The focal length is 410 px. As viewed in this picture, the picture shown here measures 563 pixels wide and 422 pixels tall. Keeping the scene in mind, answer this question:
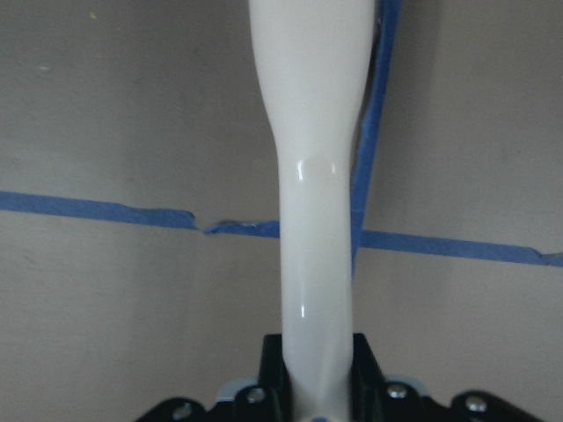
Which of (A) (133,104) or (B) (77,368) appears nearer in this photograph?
(A) (133,104)

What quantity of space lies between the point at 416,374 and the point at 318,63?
0.20 meters

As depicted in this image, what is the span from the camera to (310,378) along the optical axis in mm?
131

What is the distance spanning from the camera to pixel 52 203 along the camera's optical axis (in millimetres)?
209

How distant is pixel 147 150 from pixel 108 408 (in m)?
0.16

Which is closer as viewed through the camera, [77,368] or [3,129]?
[3,129]

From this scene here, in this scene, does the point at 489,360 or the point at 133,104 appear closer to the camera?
the point at 133,104

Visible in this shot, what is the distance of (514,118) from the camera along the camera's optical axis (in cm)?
20.4

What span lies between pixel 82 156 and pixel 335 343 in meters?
0.15

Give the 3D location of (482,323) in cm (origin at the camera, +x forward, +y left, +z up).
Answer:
(24.0, -11.8, -6.6)

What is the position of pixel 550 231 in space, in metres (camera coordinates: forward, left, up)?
(0.224, -0.147, -0.011)

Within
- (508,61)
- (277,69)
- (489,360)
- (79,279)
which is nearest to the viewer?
(277,69)

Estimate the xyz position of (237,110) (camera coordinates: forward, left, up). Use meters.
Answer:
(0.198, 0.022, 0.050)

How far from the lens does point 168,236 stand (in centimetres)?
21.6

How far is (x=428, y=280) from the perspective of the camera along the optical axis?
0.23m

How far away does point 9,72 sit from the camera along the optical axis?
19.0 cm

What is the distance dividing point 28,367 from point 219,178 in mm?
161

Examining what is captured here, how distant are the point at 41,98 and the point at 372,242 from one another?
18.0cm

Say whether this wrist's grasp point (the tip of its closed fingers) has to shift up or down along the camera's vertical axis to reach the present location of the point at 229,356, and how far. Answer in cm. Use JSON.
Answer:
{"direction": "down", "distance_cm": 2.7}

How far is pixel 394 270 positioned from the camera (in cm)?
22.6

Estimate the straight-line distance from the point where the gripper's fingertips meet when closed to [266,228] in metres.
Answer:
0.08

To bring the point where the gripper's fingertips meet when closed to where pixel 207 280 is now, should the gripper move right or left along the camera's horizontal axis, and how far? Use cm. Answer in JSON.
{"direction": "left", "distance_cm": 5.4}

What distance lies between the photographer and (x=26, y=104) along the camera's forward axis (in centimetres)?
19.4

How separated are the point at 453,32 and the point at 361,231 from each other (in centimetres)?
10.5

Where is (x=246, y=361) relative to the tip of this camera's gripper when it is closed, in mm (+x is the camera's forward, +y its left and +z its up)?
(81, 33, -30)

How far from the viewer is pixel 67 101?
19.4 cm

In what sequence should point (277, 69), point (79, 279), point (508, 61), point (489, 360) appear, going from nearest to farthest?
point (277, 69), point (508, 61), point (79, 279), point (489, 360)
